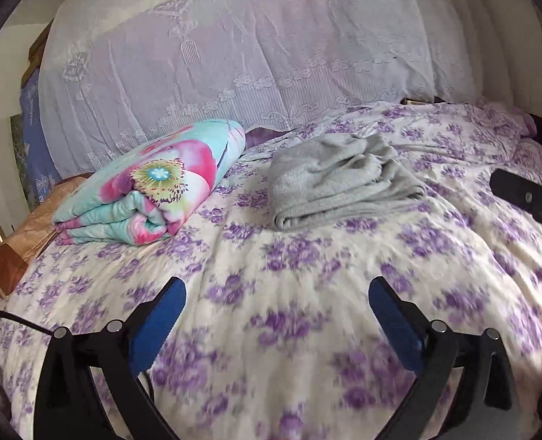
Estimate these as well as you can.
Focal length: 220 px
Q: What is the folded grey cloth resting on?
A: It is resting on the bed, on top of a white sheet with purple flowers.
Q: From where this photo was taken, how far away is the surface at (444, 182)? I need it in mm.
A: 320
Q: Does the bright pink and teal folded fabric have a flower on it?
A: Yes, a large flower with a yellow-green center is visible on it.
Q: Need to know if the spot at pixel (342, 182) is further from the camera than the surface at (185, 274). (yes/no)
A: yes
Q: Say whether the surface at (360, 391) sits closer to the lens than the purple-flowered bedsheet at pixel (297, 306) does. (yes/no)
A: yes
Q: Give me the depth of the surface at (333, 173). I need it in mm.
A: 304
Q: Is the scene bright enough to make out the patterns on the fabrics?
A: Yes, the scene is well lit and the fabric patterns show up clearly.
